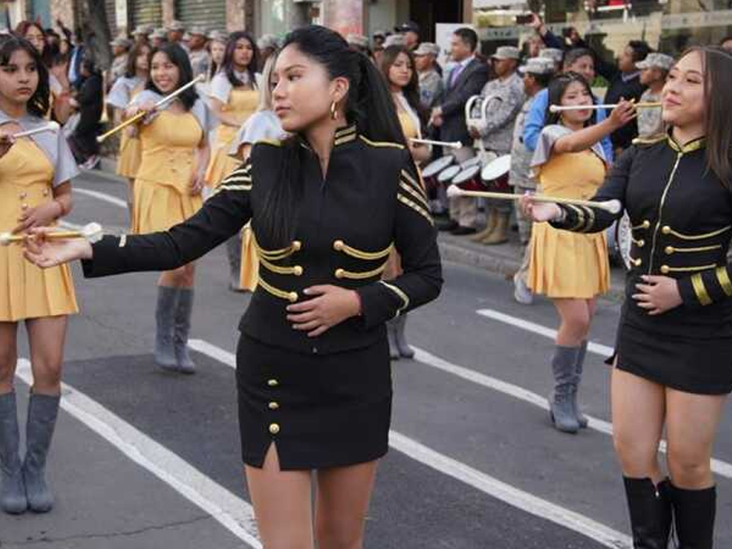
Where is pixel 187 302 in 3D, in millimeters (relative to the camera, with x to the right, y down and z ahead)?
(-1149, 180, 7379)

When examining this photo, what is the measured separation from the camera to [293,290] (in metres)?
3.22

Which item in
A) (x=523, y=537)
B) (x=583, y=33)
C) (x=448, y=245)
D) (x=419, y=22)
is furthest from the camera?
(x=419, y=22)

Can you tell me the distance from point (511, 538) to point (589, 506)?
574 mm

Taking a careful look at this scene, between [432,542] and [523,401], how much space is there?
2.29 metres

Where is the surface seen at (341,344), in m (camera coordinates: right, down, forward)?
(-0.07, 0.20, 3.23)

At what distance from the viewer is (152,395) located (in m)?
6.73

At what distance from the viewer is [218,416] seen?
20.8 feet

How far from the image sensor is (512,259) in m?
11.1

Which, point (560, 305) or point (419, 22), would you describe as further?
point (419, 22)

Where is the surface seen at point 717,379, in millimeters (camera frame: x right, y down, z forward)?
(1208, 362, 4058)

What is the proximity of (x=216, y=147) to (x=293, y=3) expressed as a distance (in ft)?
36.5

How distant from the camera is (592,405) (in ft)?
22.6

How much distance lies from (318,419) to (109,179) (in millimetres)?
14140

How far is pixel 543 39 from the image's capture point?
42.2ft

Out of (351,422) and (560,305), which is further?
(560,305)

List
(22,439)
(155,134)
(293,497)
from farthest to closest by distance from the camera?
1. (155,134)
2. (22,439)
3. (293,497)

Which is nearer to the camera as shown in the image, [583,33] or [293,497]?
[293,497]

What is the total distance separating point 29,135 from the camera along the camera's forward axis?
15.9 feet

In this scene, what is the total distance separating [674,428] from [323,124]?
172 cm

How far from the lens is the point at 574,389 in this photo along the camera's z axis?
6.35m

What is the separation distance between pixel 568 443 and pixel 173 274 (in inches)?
105

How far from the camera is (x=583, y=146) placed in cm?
601
